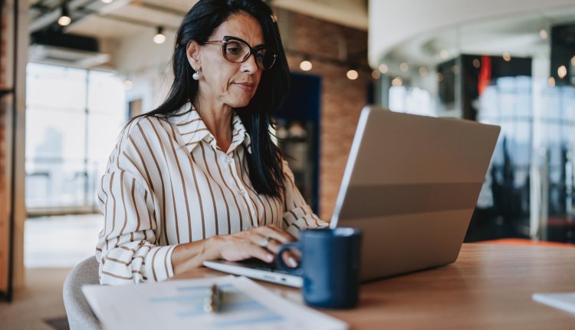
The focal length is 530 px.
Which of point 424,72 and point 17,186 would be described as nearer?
point 17,186

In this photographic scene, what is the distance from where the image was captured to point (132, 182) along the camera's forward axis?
4.29ft

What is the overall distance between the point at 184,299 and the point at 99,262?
61 centimetres

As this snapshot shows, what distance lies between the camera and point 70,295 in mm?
1196

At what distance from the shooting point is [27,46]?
5148mm

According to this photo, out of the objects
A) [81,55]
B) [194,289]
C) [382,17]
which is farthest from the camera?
[81,55]

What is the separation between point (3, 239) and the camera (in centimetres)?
475

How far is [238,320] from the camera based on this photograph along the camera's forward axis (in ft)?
2.29

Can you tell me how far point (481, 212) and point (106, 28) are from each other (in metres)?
8.23

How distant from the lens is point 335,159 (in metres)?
9.38

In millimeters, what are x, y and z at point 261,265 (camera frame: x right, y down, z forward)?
(-50, 196, 1039)

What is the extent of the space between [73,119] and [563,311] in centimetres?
1366

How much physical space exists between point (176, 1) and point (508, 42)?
4476 mm

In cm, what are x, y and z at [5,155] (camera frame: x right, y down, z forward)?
(-262, -9, 496)

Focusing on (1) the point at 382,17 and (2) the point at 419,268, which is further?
(1) the point at 382,17

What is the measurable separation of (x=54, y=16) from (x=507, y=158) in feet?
23.5

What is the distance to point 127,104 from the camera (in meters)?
11.8

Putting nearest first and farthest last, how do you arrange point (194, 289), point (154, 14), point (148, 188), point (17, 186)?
point (194, 289), point (148, 188), point (17, 186), point (154, 14)

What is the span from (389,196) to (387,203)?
0.01m

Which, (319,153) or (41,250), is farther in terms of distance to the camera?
(319,153)

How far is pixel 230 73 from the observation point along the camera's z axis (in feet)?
5.13

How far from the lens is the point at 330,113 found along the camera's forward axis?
939cm

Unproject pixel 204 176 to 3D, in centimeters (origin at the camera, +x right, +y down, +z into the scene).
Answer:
(-23, 3, 150)
